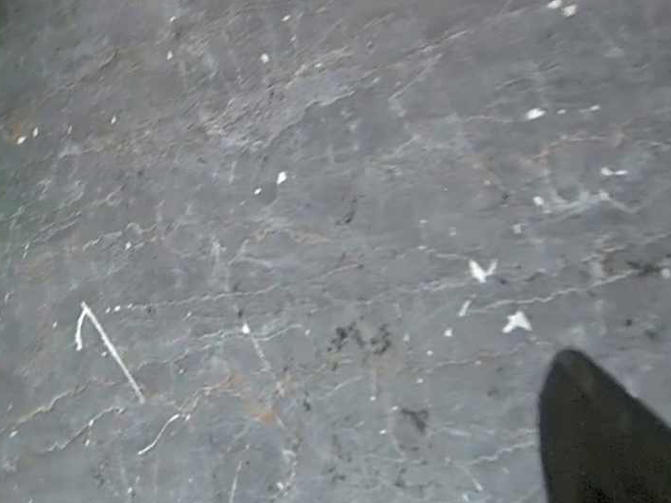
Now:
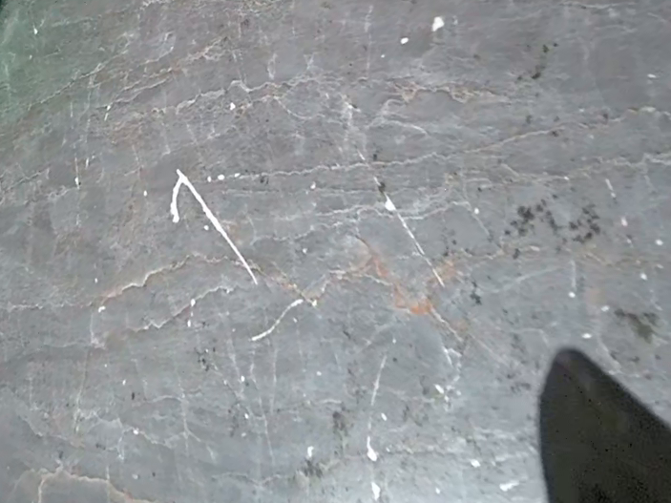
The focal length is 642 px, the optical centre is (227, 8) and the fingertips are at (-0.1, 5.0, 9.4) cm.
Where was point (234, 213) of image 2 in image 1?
[127, 340]
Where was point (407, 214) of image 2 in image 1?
[258, 336]
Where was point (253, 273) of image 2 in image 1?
[140, 393]
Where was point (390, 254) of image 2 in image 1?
[246, 371]
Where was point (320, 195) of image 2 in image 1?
[194, 322]
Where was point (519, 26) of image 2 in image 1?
[337, 181]
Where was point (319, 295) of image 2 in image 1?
[191, 410]
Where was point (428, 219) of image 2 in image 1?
[273, 339]
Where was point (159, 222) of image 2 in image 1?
[66, 350]
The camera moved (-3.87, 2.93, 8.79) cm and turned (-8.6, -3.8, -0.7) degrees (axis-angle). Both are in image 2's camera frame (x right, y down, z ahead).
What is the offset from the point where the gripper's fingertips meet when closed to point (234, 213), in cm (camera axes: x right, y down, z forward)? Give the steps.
Same point in image 1: (127, 340)
Lens distortion: small
Without the rotation = (127, 340) rotated by (8.6, 3.8, 0.7) degrees = (172, 223)
Parallax in x = 172 − 234 = -62 px
Pixels from centre = 172 − 227 = -55 px
Depth = (focal length × move right − pixels from centre × move ahead) ÷ parallax = (642 × (-3.87) − (-55) × 8.79) ÷ (-62) = (-2484.54 − (-483.45)) ÷ (-62) = -2001.09 ÷ (-62) = 32.3 cm
Right of the camera ≈ 0.4 cm
Down from the camera ≈ 9.6 cm
From the fingertips = (right, down, depth) − fingertips = (0.4, 9.6, 32.3) − (-0.1, 5.0, 9.4) = (0.5, 4.6, 22.9) cm
Would closing now pinch that exact spot? no
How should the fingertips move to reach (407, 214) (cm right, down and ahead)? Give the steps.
Same point in image 1: (258, 336)
Lens distortion: small
Without the rotation = (258, 336) rotated by (8.6, 3.8, 0.7) degrees = (294, 224)
Parallax in x = 294 − 407 = -113 px
Pixels from centre = 294 − 227 = 67 px
Depth = (focal length × move right − pixels from centre × move ahead) ÷ parallax = (642 × (-3.87) − 67 × 8.79) ÷ (-113) = (-2484.54 − 588.93) ÷ (-113) = -3073.47 ÷ (-113) = 27.2 cm
Right of the camera ≈ 7.7 cm
Down from the camera ≈ 8.2 cm
From the fingertips = (right, down, depth) − fingertips = (7.7, 8.2, 27.2) − (-0.1, 5.0, 9.4) = (7.8, 3.2, 17.8) cm
Would closing now pinch that exact spot? no
